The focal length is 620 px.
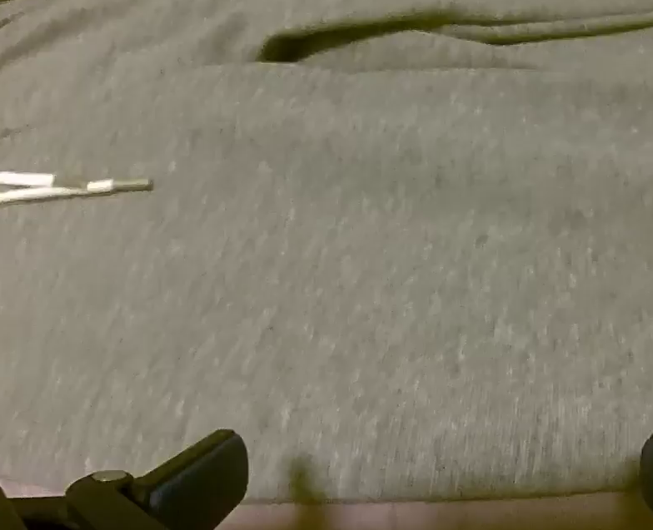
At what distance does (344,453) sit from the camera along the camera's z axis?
0.619ft

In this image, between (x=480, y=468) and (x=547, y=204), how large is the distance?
0.108m

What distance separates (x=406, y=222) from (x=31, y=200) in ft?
0.652

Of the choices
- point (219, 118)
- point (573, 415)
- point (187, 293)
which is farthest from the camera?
point (219, 118)

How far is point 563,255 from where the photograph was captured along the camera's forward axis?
214mm

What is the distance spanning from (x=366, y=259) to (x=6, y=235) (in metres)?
0.193

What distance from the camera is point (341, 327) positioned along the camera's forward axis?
8.50 inches

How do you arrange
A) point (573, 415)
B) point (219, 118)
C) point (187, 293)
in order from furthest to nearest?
point (219, 118) > point (187, 293) > point (573, 415)

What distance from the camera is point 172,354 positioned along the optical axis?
0.225m

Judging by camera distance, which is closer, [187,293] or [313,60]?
[187,293]

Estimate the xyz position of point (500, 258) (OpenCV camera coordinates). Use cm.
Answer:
(6.3, -0.3, 21.9)

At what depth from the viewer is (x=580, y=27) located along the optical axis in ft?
0.932

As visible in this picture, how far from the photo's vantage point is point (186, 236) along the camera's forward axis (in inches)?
10.12

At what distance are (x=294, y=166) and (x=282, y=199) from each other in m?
0.018

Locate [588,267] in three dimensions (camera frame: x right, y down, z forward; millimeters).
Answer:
(93, 1, 209)

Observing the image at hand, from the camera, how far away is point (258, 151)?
0.277 metres

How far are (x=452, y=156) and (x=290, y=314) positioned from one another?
9.3 centimetres

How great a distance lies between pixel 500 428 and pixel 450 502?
0.092 ft

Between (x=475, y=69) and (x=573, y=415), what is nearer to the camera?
(x=573, y=415)

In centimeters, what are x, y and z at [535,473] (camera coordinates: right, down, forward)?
(6.1, 6.2, 17.0)

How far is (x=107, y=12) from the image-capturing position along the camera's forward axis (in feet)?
1.355

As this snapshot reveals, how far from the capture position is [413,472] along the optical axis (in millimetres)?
180

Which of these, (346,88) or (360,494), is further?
(346,88)
